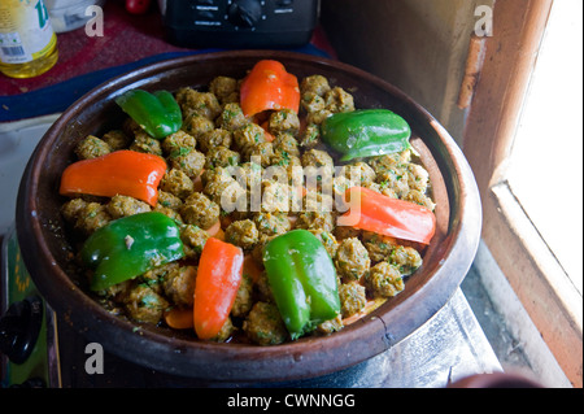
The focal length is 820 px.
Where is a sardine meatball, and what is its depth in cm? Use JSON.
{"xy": [265, 325], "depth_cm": 59.2}
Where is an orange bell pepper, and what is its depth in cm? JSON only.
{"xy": [116, 175], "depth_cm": 65.6}
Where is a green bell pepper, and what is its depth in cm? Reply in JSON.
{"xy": [301, 280], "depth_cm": 59.7}
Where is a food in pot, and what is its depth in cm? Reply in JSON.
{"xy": [249, 209], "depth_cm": 65.8}
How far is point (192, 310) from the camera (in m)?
0.607
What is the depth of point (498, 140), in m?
0.809
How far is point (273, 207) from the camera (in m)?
0.653
